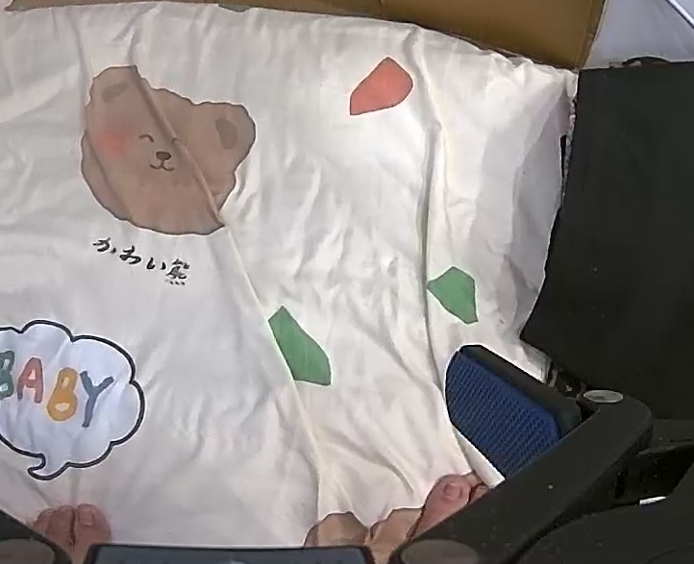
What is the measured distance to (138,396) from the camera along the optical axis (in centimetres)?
60.1

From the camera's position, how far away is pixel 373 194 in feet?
2.233

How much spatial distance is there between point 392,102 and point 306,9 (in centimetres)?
18.4

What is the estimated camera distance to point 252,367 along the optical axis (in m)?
0.611

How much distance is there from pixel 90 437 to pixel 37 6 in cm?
58.7

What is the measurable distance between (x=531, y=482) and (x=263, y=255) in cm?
59.1

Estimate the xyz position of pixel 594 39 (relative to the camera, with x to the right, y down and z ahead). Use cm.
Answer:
(26.7, -24.2, 68.8)

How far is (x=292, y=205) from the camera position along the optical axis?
2.228 ft

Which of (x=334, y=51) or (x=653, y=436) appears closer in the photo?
(x=653, y=436)

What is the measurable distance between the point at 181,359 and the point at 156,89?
307 millimetres

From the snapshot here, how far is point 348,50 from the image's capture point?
74.8 cm

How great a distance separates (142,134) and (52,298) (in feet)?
0.646

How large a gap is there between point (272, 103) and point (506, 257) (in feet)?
0.943

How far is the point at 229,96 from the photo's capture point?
731 millimetres

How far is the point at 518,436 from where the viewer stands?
0.109 m

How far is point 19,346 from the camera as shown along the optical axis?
24.39 inches

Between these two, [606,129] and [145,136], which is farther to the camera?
[145,136]

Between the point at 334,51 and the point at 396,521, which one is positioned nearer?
the point at 396,521

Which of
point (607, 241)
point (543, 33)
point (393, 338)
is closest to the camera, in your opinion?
point (607, 241)

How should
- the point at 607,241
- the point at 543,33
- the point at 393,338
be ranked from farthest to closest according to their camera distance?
the point at 543,33
the point at 393,338
the point at 607,241

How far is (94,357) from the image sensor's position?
616mm

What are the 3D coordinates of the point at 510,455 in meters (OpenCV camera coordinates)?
(0.027, 0.028, 0.112)

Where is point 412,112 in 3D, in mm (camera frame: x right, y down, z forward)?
(69, -169, 711)
